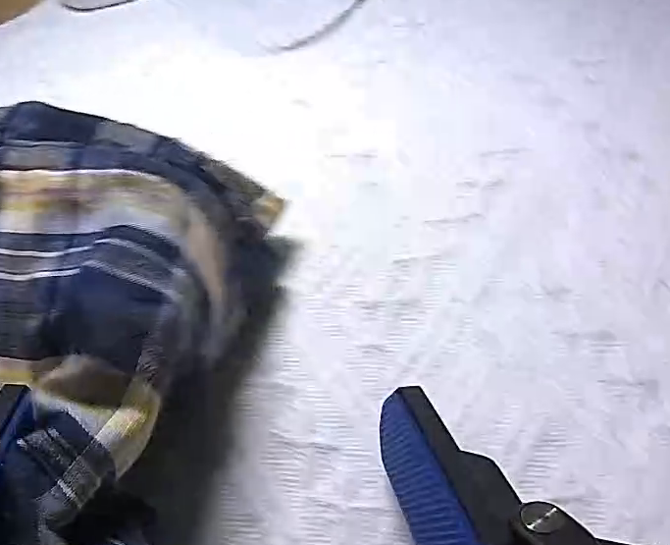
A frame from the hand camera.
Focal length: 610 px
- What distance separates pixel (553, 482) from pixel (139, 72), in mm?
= 212
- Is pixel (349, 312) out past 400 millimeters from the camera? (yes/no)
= no
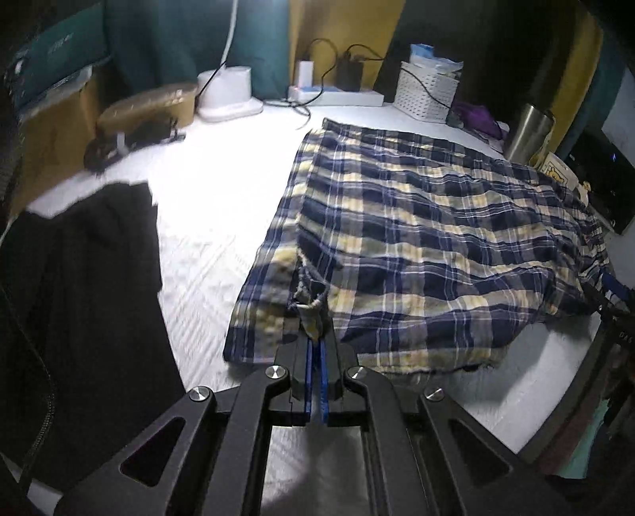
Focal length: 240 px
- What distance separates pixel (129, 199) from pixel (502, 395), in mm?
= 341
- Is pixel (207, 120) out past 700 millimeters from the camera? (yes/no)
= no
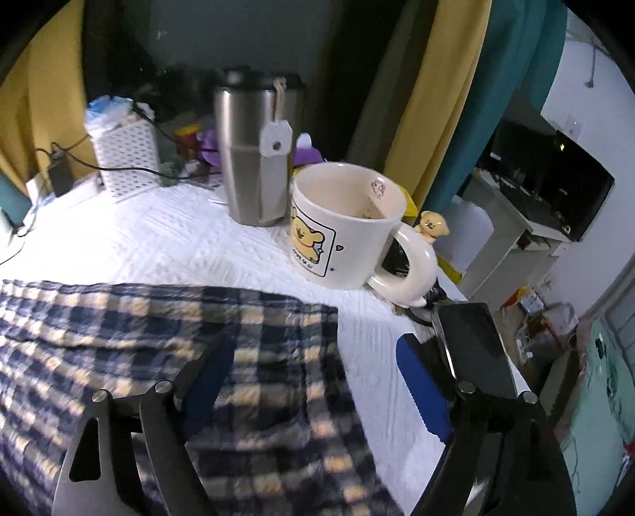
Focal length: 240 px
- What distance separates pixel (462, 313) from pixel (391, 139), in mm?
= 448
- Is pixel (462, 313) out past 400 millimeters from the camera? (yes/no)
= no
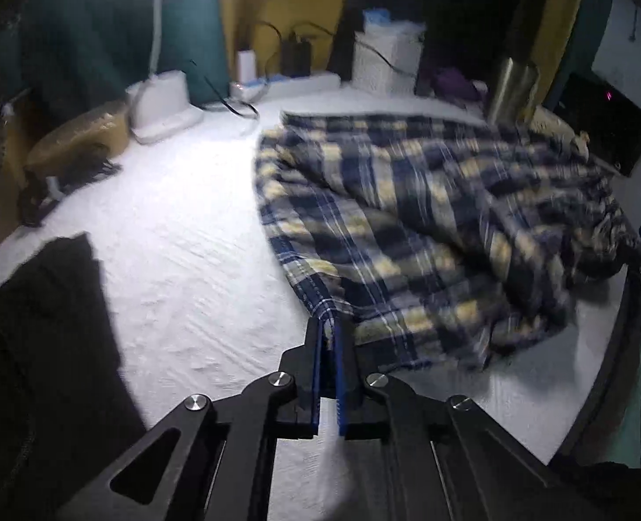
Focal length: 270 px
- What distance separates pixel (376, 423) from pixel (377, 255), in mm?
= 111
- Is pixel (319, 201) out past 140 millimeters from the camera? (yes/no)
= yes
